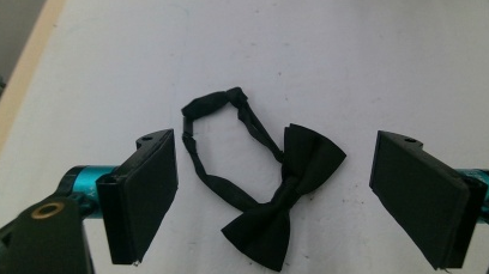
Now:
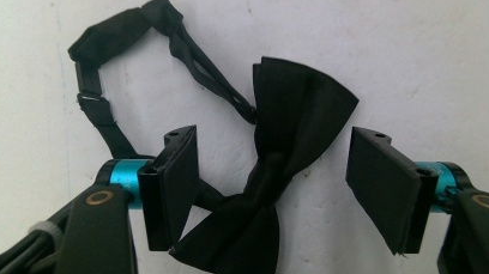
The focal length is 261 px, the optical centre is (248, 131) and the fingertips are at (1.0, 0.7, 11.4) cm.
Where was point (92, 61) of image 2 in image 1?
[192, 117]
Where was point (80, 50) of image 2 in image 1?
[187, 111]
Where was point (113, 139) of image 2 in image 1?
[195, 162]
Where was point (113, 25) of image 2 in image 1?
[207, 99]
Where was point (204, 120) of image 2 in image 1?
[251, 158]
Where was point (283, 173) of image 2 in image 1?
[296, 191]
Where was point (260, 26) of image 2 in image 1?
[292, 108]
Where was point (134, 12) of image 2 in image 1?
[221, 93]
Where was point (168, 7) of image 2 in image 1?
[240, 92]
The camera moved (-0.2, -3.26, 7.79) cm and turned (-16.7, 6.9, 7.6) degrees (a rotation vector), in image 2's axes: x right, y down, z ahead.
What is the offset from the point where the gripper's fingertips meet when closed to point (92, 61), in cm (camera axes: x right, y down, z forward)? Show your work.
Match in image 1: (192, 117)
Lens distortion: small
Corrected for the turn = (192, 117) rotated by (16.7, -6.9, -7.6) degrees = (147, 46)
Shift in x = 147 - 92 = 55 px
Pixels from centre = 147 - 248 = -101 px
Depth = (focal length · move right - pixels from centre · move ahead) / shift = (261 · (-0.2) - (-101) · 7.79) / 55 = (-52.2 - (-786.79)) / 55 = 734.59 / 55 = 13.4 cm
Right of the camera = (x - centre x) · depth / focal length = (92 - 248) · 13.4 / 261 = -8.0 cm
Down from the camera = (y - centre y) · depth / focal length = (61 - 131) · 13.4 / 261 = -3.6 cm
Offset = (right, down, depth) - fingertips = (-8.0, -3.6, 13.4) - (1.0, 0.7, 11.4) = (-9.0, -4.3, 2.0) cm
Between the fingers? no
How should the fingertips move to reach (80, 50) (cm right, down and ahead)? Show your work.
Match in image 1: (187, 111)
Lens distortion: small
Corrected for the turn = (187, 111) rotated by (16.7, -6.9, -7.6) degrees = (140, 40)
Shift in x = 140 - 80 = 60 px
Pixels from centre = 140 - 248 = -108 px
Depth = (focal length · move right - pixels from centre · move ahead) / shift = (261 · (-0.2) - (-108) · 7.79) / 60 = (-52.2 - (-841.32)) / 60 = 789.12 / 60 = 13.2 cm
Right of the camera = (x - centre x) · depth / focal length = (80 - 248) · 13.2 / 261 = -8.5 cm
Down from the camera = (y - centre y) · depth / focal length = (50 - 131) · 13.2 / 261 = -4.1 cm
Offset = (right, down, depth) - fingertips = (-8.5, -4.1, 13.2) - (1.0, 0.7, 11.4) = (-9.5, -4.8, 1.8) cm
Between the fingers? no
